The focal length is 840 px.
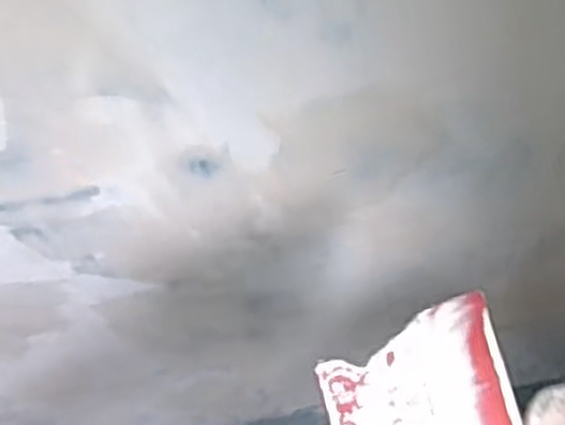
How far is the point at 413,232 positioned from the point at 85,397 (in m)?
0.39

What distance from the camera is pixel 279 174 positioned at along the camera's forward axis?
21.41 inches

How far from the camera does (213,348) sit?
76.7 cm

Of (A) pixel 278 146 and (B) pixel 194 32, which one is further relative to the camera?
(A) pixel 278 146

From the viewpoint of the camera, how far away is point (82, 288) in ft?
2.09

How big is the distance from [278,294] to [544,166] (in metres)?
0.23

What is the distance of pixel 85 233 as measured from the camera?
57.5 cm

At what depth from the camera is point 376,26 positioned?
44.4 centimetres

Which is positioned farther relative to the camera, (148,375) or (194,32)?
(148,375)

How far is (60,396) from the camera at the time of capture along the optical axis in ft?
2.68

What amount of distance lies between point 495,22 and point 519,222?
0.746 ft

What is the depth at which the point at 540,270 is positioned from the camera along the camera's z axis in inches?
27.64

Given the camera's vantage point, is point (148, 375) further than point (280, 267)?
Yes

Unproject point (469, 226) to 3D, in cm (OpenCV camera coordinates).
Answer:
(14.0, 1.1, 63.0)

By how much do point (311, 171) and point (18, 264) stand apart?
0.22 meters

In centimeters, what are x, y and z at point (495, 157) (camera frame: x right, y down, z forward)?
(14.1, -3.7, 55.6)

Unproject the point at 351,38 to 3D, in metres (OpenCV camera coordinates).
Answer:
(0.037, -0.094, 0.451)

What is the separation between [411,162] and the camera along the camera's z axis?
555 millimetres

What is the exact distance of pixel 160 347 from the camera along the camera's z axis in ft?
2.48

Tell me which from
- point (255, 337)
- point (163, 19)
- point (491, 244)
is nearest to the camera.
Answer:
point (163, 19)

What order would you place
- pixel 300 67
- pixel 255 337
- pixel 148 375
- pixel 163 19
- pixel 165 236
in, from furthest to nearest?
pixel 148 375
pixel 255 337
pixel 165 236
pixel 300 67
pixel 163 19

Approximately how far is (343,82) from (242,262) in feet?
0.62

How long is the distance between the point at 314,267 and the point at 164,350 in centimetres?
19.5
